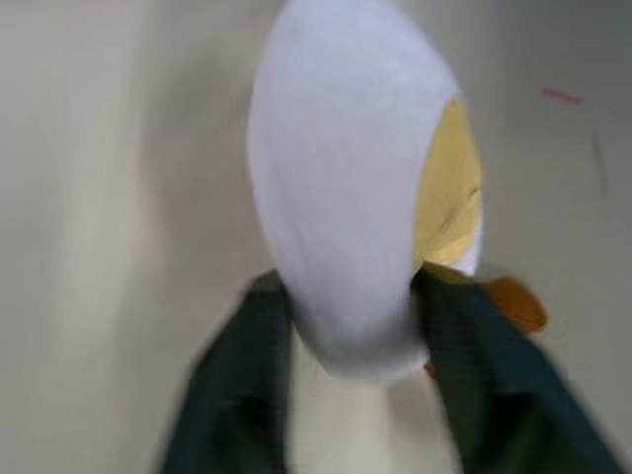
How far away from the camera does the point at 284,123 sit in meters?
0.073

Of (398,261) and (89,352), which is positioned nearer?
(398,261)

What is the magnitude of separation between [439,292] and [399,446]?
6.0 centimetres

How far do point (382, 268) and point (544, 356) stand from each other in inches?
1.18

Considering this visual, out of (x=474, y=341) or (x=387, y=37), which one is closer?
(x=474, y=341)

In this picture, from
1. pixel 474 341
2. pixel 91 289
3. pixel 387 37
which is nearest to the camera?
pixel 474 341

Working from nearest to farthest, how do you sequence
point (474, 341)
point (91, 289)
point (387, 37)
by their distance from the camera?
1. point (474, 341)
2. point (387, 37)
3. point (91, 289)

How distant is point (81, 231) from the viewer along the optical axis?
0.112 m

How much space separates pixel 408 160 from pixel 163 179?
7.6 centimetres

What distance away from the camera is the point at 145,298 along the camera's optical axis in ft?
0.357

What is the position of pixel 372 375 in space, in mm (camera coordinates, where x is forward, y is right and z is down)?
(82, 12, 29)

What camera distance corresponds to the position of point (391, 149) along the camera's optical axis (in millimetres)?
74

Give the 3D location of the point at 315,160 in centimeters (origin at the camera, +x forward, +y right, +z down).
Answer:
(7.2, 0.0, -1.4)

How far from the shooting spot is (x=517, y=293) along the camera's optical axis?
12.0 cm

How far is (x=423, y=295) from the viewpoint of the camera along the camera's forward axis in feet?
0.257

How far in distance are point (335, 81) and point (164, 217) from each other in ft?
0.221

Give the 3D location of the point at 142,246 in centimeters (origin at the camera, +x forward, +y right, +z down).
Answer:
(11.2, -5.0, 0.3)

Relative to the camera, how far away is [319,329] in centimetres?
7.6

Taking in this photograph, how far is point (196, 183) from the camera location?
118 millimetres

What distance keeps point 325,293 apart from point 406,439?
0.062 m

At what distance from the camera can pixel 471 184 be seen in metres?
0.098

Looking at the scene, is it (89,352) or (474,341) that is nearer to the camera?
(474,341)
